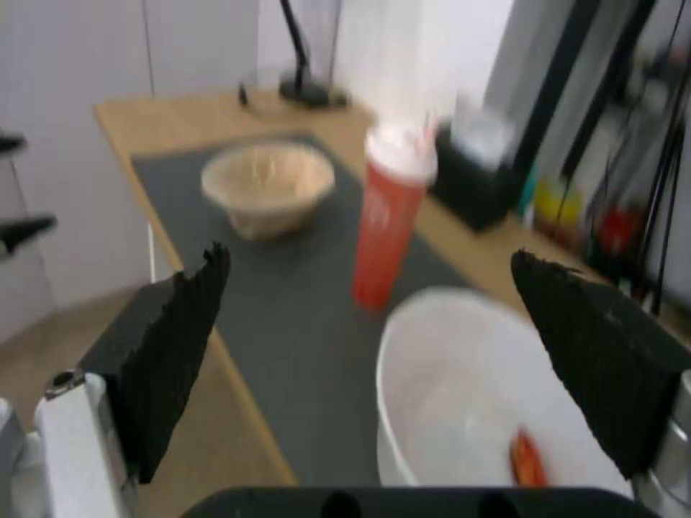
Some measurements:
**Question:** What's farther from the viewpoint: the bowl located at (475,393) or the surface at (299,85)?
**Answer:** The surface at (299,85)

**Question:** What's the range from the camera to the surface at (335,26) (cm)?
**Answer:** About 106.6 centimeters

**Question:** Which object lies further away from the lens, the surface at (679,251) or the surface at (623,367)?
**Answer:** The surface at (679,251)

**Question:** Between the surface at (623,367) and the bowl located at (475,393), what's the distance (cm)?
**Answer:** About 38.9 centimeters

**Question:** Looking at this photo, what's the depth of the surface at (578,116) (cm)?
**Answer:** About 115.2 centimeters

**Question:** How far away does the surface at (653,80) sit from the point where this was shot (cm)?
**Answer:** About 172.0 centimeters

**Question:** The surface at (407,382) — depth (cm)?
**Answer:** About 42.6 centimeters

